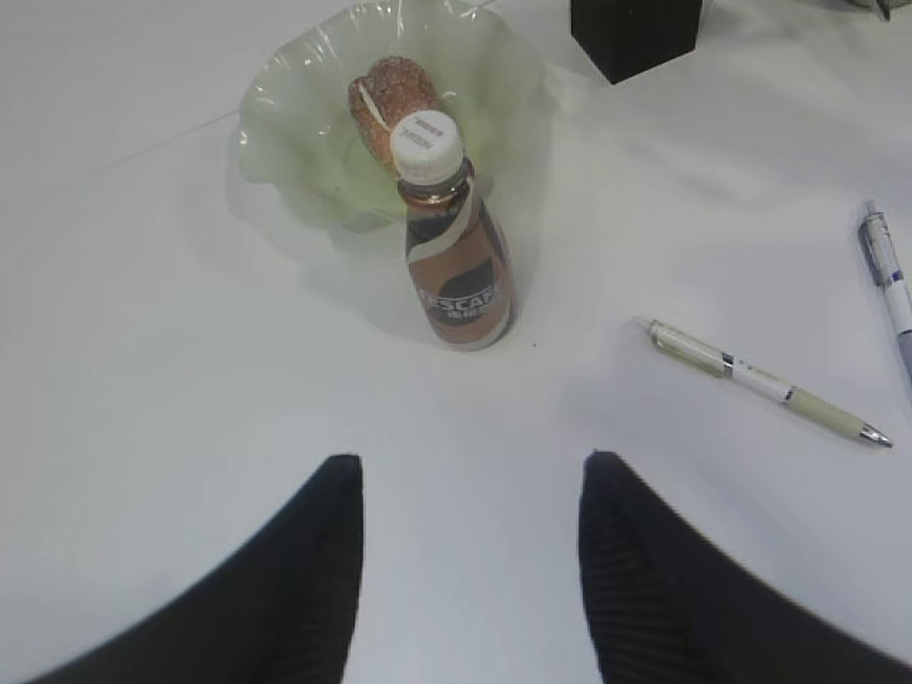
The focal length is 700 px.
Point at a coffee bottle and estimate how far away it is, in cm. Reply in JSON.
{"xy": [458, 257], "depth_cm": 36.0}
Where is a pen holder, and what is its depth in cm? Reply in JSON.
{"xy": [629, 36], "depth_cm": 50.3}
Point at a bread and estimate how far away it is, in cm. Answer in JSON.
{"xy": [394, 91], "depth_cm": 47.5}
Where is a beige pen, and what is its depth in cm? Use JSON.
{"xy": [670, 341], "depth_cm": 41.4}
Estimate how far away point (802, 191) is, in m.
0.46
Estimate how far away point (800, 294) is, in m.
0.42
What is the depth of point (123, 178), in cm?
57.1
